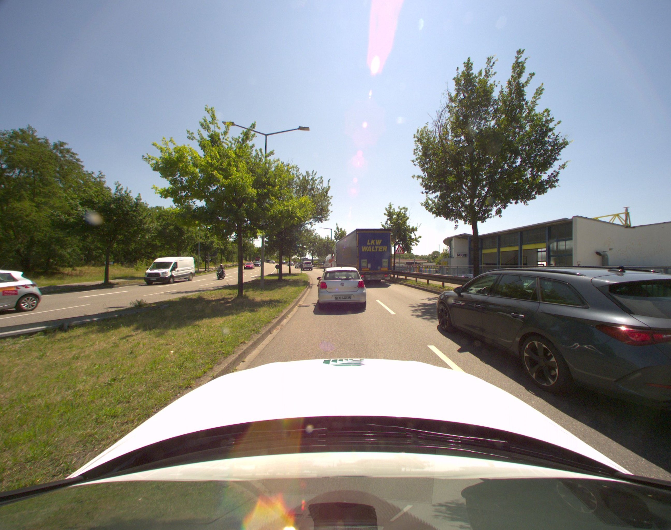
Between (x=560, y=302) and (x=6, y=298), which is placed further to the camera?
(x=6, y=298)

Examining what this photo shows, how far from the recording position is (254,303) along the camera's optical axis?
924cm

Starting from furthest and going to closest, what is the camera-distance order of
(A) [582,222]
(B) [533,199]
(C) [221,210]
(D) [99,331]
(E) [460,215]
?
(A) [582,222] → (E) [460,215] → (B) [533,199] → (C) [221,210] → (D) [99,331]

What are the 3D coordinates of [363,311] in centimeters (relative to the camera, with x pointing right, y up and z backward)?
(75, -154, -819)

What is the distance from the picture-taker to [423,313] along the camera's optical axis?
25.0ft

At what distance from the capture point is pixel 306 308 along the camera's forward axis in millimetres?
8848

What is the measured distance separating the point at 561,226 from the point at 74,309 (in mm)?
32766

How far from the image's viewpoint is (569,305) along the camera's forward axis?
9.10 ft

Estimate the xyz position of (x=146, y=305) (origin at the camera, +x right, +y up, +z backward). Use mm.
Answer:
(-6937, -1491, -9009)

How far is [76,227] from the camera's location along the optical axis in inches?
714

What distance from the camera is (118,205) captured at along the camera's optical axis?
1987 centimetres

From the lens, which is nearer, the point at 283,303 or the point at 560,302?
the point at 560,302

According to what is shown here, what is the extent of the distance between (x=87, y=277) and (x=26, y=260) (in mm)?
6027

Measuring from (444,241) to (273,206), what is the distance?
34503mm

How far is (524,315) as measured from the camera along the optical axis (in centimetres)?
326

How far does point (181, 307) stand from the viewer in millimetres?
8872

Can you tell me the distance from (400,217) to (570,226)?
47.6ft

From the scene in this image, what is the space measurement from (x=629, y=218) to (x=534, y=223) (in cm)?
665

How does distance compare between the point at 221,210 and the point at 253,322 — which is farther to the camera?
the point at 221,210

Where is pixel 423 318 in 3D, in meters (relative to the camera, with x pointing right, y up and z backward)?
(2.30, -1.50, -6.97)

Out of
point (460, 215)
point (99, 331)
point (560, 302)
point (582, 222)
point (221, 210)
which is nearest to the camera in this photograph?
point (560, 302)

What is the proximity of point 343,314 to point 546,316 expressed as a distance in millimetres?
5368

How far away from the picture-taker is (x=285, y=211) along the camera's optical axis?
430 inches
